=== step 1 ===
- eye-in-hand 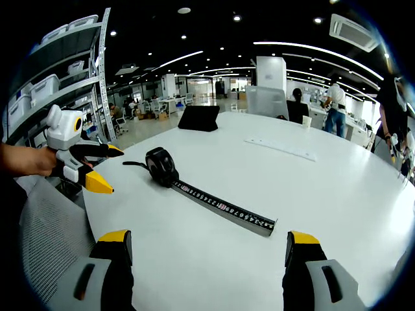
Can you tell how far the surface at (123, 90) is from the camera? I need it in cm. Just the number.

471.9

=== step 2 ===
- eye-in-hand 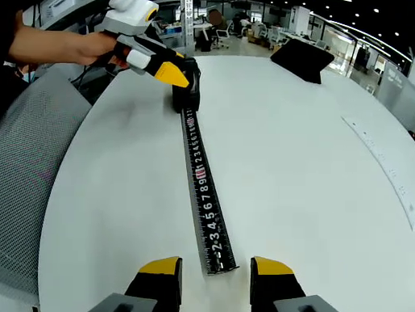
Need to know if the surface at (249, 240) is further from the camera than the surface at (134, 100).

no

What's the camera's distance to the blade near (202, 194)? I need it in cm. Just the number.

16.5

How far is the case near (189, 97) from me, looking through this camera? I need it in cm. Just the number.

27.1

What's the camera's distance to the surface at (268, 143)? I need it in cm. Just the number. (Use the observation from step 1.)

50.0

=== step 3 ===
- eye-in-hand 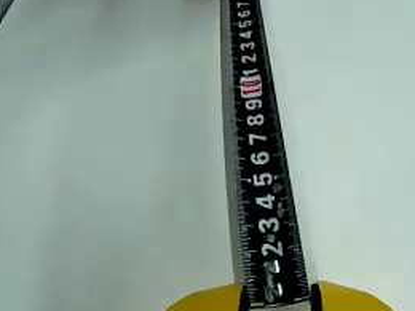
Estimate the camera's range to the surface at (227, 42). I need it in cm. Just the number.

19.0

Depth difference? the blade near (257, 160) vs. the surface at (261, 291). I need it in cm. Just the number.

3.0

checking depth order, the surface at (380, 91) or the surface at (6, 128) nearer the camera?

surface at (380, 91)

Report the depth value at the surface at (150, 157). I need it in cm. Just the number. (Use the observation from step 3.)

16.8

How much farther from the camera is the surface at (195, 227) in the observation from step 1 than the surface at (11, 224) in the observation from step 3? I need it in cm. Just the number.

5.7

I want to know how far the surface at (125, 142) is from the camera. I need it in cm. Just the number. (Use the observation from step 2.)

23.0

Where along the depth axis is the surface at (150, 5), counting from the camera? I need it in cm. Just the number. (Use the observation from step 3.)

22.9

